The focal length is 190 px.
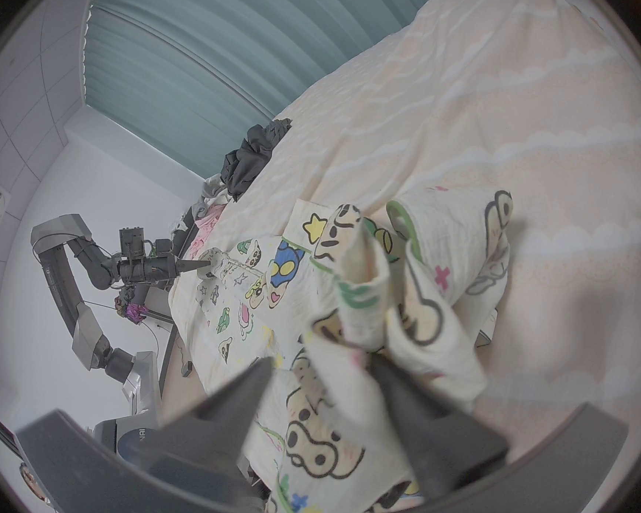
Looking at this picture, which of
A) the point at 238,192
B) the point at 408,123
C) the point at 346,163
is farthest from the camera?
the point at 238,192

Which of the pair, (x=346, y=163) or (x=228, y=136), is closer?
(x=346, y=163)

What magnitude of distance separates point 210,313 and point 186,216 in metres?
2.566

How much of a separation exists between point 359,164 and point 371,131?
0.216ft

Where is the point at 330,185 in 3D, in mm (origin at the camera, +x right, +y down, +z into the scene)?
(13, -95, 246)

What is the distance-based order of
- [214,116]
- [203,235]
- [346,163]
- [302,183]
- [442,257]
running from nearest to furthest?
[442,257]
[346,163]
[302,183]
[203,235]
[214,116]

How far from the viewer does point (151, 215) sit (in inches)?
77.62

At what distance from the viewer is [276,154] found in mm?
555

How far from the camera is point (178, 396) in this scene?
4.656ft

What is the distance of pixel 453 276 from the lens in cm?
7.6

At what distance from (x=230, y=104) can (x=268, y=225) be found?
1.809 m

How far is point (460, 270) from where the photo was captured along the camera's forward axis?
76mm

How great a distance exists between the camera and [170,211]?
213.5cm

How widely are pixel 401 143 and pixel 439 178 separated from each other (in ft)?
0.259

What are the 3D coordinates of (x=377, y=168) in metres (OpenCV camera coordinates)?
(0.063, -0.096, 0.195)

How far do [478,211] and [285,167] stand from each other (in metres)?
0.424

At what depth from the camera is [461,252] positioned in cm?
7.6

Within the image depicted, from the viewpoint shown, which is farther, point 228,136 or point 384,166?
point 228,136

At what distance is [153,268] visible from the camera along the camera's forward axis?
32.3 cm

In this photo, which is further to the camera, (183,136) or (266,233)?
(183,136)

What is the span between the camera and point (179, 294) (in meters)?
0.728

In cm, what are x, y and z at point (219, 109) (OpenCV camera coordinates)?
(-94.2, -139.5, 139.9)

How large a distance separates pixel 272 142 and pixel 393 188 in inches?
25.43
